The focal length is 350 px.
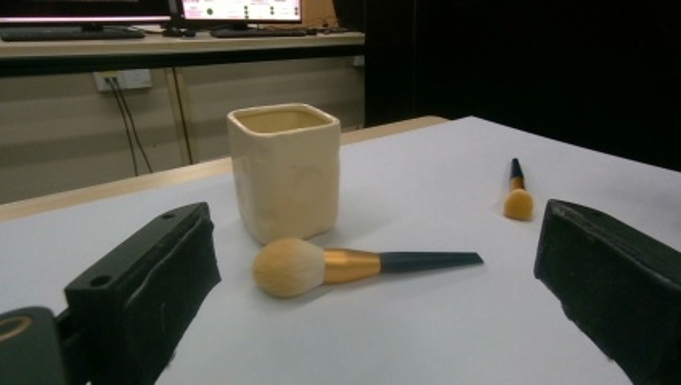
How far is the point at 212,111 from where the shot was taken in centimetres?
149.2

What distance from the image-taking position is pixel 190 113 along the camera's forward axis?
1.438 meters

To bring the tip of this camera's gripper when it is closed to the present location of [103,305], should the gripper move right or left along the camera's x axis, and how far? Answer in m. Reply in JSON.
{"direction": "left", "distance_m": 0.049}

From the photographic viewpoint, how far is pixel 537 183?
450mm

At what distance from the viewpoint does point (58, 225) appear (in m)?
0.341

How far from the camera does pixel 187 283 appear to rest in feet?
0.253

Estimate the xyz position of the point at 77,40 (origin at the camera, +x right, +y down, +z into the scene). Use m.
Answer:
(-0.945, -0.545, 1.240)

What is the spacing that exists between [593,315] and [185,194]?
40.3cm

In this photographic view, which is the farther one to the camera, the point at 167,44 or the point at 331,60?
the point at 331,60

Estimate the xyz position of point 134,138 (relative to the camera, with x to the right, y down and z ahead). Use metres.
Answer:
(-0.785, -0.204, 1.315)

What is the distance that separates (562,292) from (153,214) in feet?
1.240

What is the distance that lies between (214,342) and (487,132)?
0.574 metres

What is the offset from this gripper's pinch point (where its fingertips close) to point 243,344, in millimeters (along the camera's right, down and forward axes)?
(-73, 92, 113)

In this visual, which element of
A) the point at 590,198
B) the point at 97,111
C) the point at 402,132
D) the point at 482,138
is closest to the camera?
the point at 590,198

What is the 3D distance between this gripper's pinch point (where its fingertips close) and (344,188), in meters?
0.313

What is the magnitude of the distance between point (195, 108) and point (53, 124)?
1.552 feet

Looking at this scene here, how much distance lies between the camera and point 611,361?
0.220 meters

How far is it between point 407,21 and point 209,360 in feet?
4.853

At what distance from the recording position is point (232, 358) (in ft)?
0.710

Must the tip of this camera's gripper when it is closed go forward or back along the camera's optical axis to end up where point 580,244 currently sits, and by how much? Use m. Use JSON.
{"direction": "back", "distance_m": 0.039}

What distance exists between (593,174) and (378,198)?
12.49 inches

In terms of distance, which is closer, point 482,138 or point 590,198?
point 590,198

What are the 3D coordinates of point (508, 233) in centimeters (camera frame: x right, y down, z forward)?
(16.7, 4.1, 34.7)

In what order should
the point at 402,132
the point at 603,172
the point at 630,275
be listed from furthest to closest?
the point at 402,132 → the point at 603,172 → the point at 630,275

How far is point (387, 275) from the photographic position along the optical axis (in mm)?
289

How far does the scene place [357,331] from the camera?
237 mm

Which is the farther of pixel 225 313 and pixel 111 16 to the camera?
pixel 111 16
